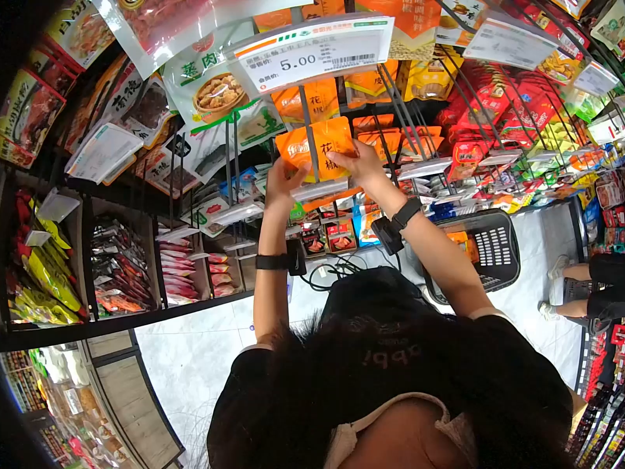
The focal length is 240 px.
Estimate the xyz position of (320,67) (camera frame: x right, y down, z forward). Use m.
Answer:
(0.001, -0.098, 0.117)

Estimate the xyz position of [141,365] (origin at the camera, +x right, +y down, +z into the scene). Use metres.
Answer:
(-1.562, 1.108, 1.471)

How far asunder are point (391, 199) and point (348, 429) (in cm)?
33.4

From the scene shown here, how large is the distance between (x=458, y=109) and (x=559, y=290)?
5.859 feet

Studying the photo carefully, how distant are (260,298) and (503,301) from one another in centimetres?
162.9

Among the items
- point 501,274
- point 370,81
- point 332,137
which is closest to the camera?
point 332,137

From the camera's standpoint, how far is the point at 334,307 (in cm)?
53.3

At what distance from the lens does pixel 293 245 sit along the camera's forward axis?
429 mm

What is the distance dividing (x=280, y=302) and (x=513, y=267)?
112.0 centimetres

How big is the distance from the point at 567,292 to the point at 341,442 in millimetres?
2108

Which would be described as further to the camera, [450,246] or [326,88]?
[326,88]

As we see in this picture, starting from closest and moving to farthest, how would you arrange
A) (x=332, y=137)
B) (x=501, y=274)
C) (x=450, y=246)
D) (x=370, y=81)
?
(x=450, y=246)
(x=332, y=137)
(x=370, y=81)
(x=501, y=274)

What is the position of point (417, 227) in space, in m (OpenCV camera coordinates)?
(0.167, -0.012, 0.359)

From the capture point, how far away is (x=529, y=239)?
3.898 feet

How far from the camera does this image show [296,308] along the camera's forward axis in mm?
1426

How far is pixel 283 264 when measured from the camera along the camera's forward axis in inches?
16.00

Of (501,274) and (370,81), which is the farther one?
(501,274)

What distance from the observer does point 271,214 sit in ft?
1.278

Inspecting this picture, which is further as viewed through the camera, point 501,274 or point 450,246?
point 501,274

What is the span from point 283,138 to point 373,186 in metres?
0.174

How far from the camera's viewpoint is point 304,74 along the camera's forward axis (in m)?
0.121

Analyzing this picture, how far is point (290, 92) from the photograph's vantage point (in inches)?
16.57

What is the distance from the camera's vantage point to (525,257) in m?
1.186
